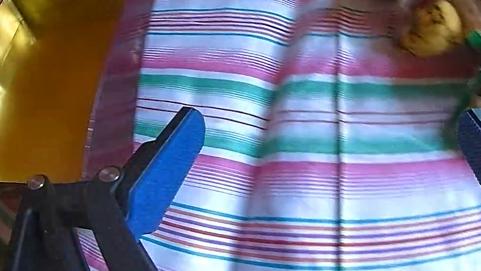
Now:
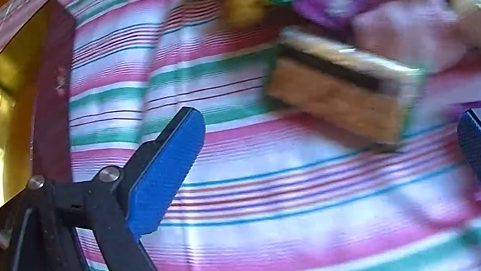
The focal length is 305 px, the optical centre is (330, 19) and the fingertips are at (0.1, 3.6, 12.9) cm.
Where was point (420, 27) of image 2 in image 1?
out of view
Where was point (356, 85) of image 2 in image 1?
out of view
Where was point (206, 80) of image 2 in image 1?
[372, 103]
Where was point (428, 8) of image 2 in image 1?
out of view
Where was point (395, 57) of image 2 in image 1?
out of view
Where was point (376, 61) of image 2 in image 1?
out of view
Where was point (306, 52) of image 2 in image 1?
out of view
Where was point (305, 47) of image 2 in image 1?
out of view
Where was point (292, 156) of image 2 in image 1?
[472, 195]
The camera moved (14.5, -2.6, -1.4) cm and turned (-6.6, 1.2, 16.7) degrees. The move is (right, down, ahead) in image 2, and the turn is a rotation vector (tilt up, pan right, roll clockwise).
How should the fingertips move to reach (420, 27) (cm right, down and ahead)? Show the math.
In image 1: out of view, so can't triangulate
Estimated depth ≈ 19.8 cm
Right of the camera ≈ 6.0 cm
Down from the camera ≈ 0.5 cm
Offset = (right, down, depth) − fingertips = (6.0, 0.5, 19.8) − (0.1, 3.6, 12.9) = (5.9, -3.1, 6.9) cm
Between the fingers? no
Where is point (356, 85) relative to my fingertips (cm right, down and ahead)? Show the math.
In image 1: out of view, so can't triangulate
Estimated depth ≈ 19.2 cm
Right of the camera = (x − centre x) × depth / focal length = (356 − 330) × 19.2 / 305 = 1.6 cm
Down from the camera = (y − centre y) × depth / focal length = (85 − 19) × 19.2 / 305 = 4.2 cm
Offset = (right, down, depth) − fingertips = (1.6, 4.2, 19.2) − (0.1, 3.6, 12.9) = (1.5, 0.6, 6.3) cm
Between the fingers? no
